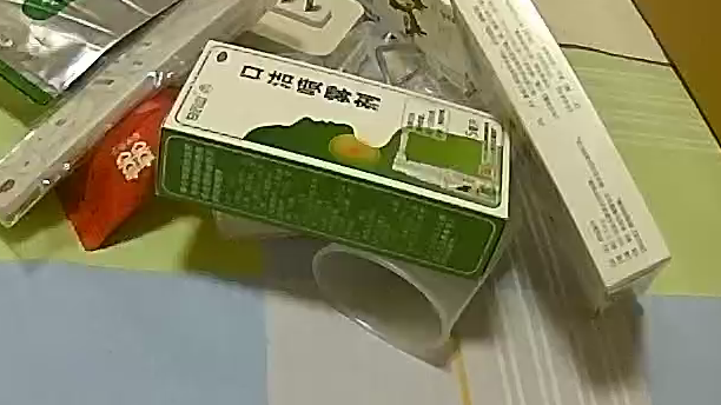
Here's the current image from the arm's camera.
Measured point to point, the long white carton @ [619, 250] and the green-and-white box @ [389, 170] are 0.078 metres apart.
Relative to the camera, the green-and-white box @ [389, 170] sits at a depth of 0.272 metres.
